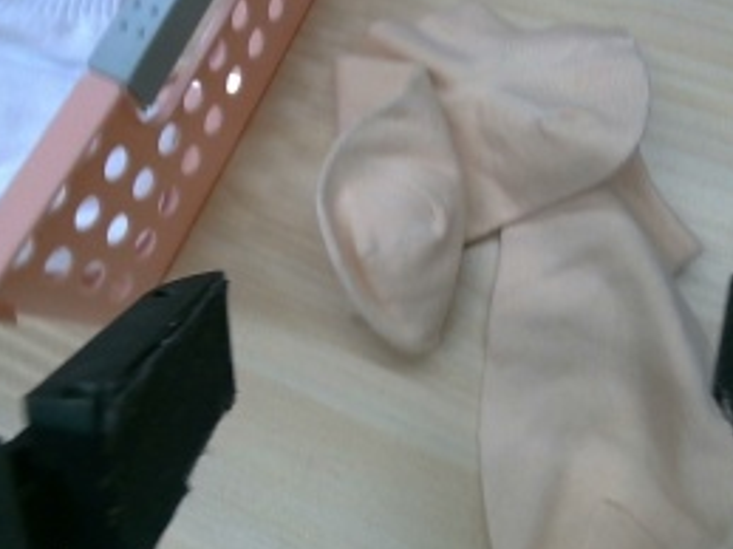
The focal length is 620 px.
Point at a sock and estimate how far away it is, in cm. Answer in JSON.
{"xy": [391, 193], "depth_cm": 20.6}
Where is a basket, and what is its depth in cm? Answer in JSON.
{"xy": [80, 241], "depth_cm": 15.9}
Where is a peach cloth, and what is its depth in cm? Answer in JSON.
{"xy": [615, 482], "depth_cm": 18.1}
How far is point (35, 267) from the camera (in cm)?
14.7
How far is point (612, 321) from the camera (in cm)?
19.3
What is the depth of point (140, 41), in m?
0.136
